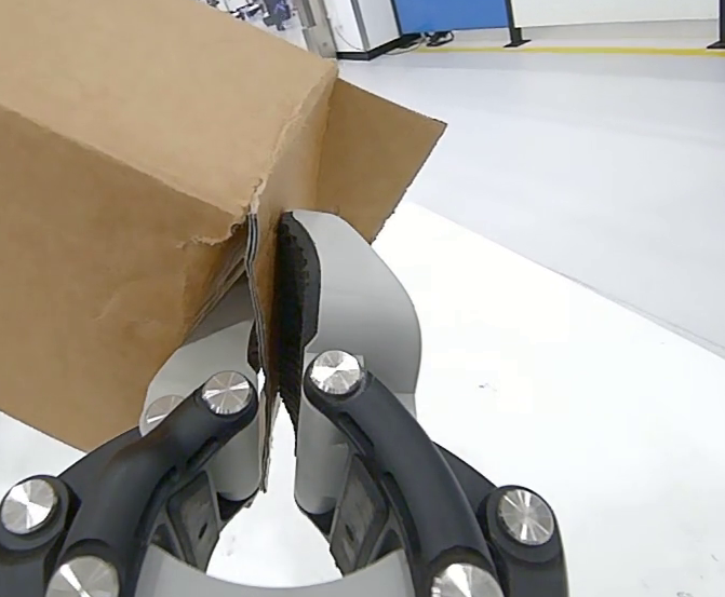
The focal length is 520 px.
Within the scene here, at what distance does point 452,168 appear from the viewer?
8.161 feet

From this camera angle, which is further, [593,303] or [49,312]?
[593,303]

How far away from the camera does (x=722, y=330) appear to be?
1344mm

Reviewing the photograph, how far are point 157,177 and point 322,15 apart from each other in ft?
16.766

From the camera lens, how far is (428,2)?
155.91 inches

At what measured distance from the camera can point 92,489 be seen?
0.070 meters

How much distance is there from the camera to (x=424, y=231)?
0.641 metres

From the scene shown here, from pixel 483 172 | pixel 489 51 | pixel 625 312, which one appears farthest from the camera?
pixel 489 51

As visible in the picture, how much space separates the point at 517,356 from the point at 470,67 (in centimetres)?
367.0

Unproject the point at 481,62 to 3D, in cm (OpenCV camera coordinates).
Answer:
(80.2, -166.4, 368.8)

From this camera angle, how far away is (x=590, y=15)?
313.5cm

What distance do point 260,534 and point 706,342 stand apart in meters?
1.304

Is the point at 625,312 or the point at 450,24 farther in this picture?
the point at 450,24

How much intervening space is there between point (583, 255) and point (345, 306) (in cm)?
175.2

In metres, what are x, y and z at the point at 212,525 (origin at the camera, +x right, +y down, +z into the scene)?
(-0.026, 0.037, 0.086)

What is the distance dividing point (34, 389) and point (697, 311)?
5.196 feet

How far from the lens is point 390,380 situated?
3.80 inches

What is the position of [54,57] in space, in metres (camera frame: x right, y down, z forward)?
(-0.064, -0.049, 0.095)

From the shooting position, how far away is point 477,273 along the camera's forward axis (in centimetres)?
54.3

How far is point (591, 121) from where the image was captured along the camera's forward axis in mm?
2462

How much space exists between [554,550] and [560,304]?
1.385ft

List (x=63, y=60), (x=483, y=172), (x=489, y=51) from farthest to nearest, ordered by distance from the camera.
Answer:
(x=489, y=51), (x=483, y=172), (x=63, y=60)
